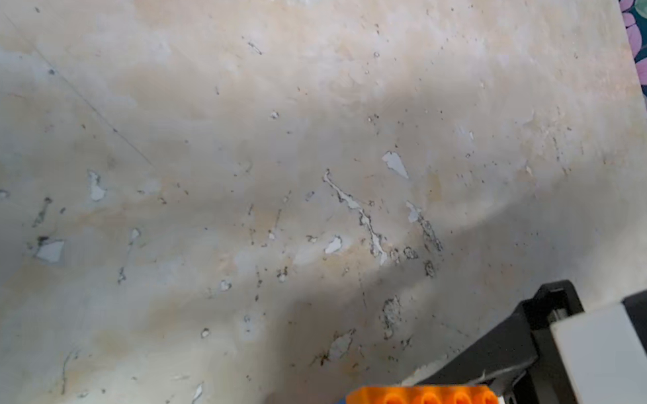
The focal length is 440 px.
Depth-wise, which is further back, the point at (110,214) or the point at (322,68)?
The point at (322,68).

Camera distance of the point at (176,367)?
Approximately 18.6 centimeters.

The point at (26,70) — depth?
Approximately 18.1 centimeters.

